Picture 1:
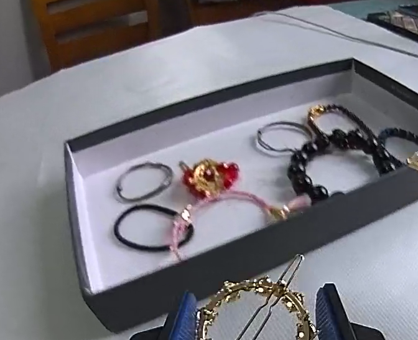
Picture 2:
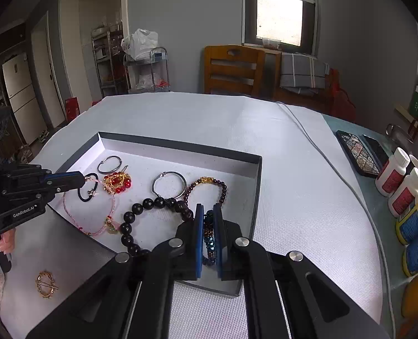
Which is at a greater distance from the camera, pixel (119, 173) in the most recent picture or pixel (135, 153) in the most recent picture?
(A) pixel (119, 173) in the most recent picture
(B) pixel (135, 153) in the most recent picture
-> (B) pixel (135, 153) in the most recent picture
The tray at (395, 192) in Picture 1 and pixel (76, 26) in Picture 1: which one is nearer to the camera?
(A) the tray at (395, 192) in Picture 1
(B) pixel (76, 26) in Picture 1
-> (A) the tray at (395, 192) in Picture 1
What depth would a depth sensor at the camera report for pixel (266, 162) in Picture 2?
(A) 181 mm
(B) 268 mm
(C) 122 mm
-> (B) 268 mm
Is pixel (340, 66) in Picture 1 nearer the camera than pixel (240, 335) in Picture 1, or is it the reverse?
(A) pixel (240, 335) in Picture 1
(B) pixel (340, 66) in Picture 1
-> (A) pixel (240, 335) in Picture 1
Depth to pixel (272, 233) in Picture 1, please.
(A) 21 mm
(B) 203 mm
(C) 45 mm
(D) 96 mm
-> (B) 203 mm
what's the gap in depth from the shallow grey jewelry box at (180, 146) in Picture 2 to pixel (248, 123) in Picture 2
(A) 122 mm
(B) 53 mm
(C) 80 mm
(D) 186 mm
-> (A) 122 mm
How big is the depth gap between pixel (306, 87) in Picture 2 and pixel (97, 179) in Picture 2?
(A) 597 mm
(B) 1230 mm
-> (A) 597 mm
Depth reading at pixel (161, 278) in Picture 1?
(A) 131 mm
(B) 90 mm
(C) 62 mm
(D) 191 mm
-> (D) 191 mm
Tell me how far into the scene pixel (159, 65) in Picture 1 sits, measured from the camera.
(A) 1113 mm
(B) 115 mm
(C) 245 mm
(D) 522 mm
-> (D) 522 mm
